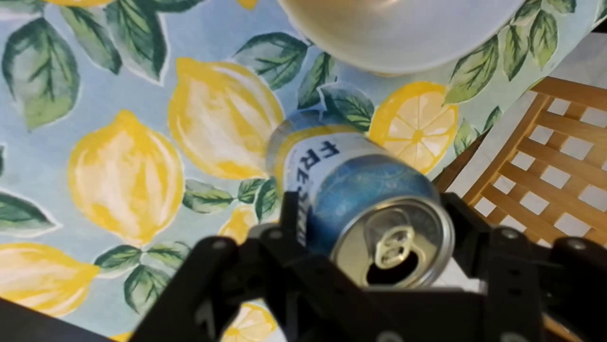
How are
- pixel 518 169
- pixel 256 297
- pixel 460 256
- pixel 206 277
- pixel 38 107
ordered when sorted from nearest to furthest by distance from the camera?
pixel 206 277 < pixel 256 297 < pixel 460 256 < pixel 38 107 < pixel 518 169

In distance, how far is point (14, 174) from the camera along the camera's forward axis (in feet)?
0.663

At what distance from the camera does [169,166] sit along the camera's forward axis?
22.3 cm

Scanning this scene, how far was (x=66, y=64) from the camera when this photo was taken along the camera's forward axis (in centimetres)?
18.7

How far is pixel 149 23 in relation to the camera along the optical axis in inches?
7.41

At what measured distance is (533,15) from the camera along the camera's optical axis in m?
0.245

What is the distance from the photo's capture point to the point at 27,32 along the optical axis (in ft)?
0.579

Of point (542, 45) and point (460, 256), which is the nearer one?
point (460, 256)

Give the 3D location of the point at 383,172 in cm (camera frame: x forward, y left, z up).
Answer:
(14.4, -3.2, 0.0)

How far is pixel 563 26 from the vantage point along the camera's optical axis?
10.01 inches

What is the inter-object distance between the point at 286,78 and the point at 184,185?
0.098 metres

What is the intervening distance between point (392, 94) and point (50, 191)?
0.227m

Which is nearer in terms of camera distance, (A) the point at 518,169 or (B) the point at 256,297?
(B) the point at 256,297

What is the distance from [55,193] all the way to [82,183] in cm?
1.6

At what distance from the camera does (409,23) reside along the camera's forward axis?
190 mm

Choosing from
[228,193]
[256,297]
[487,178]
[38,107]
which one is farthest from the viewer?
[487,178]

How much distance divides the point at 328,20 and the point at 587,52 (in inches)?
54.67

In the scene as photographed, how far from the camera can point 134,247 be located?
0.240 metres

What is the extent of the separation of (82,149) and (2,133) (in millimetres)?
39

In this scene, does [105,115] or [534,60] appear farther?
[534,60]

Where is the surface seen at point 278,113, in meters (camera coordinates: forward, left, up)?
(0.228, 0.017, 0.038)

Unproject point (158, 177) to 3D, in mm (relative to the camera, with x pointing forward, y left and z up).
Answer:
(224, 94, -3)

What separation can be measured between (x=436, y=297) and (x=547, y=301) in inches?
2.02
